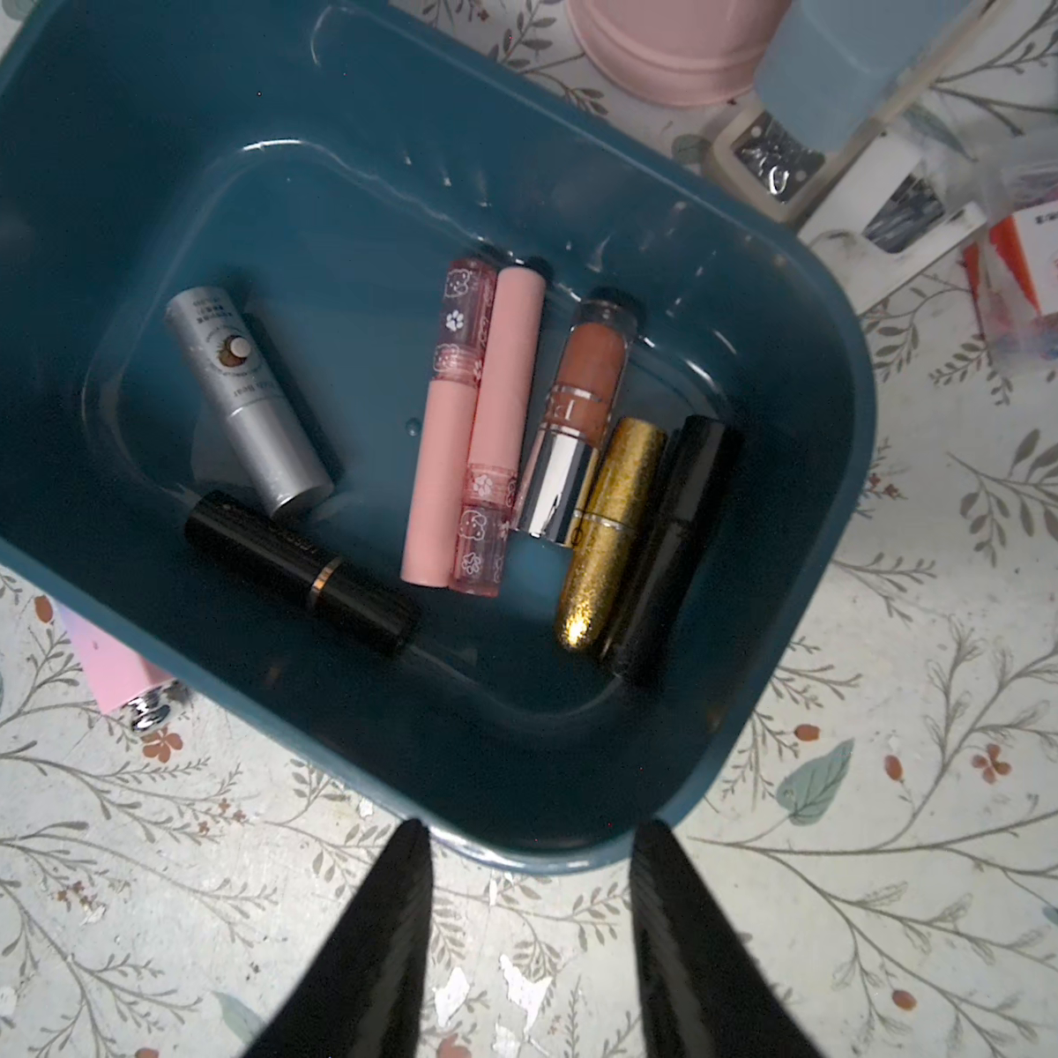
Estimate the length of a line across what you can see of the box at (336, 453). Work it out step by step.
Physical size ≈ 16.4 cm
Edges: (201, 689), (546, 92)
Size in the image = √((546 − 201)² + (689 − 92)²) = 690 px
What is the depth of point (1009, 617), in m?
0.21
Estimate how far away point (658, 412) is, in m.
0.21
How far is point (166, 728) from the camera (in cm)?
21.3
